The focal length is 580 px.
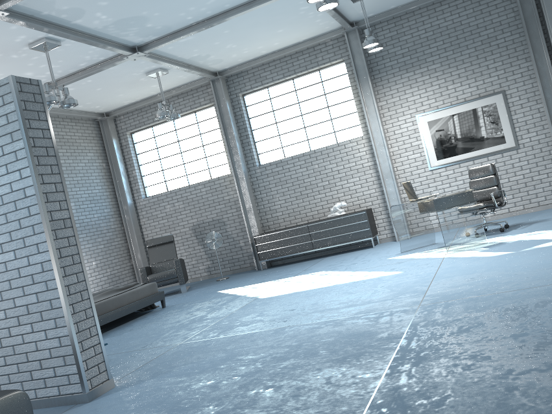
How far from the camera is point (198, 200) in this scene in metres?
12.0

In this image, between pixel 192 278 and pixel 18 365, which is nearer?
pixel 18 365

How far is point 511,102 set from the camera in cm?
976

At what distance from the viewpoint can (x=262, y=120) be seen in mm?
11562

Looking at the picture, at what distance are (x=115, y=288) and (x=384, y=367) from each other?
5.88 m

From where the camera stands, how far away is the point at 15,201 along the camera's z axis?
430cm

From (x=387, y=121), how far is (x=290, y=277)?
360 centimetres

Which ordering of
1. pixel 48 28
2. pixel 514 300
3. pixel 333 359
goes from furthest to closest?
pixel 48 28
pixel 514 300
pixel 333 359

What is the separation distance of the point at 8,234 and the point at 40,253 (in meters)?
0.34

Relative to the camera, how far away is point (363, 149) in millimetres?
10694

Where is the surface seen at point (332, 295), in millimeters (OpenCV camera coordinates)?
(613, 968, 6299)

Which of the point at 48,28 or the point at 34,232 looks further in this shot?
the point at 48,28

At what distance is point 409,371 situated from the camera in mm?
3219

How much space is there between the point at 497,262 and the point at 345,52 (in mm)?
5910

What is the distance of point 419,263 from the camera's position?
713 cm

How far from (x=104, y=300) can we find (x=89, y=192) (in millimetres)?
4515

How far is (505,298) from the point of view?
435 cm

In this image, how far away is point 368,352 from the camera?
3.79 m

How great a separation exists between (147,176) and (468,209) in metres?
7.44

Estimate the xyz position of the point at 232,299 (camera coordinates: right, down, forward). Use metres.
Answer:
(-0.61, 1.28, 8.00)

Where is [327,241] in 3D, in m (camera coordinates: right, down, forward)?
(0.93, 0.64, 10.53)

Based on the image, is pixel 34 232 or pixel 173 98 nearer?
pixel 34 232

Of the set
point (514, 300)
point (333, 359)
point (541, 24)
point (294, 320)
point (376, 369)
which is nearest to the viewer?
point (376, 369)
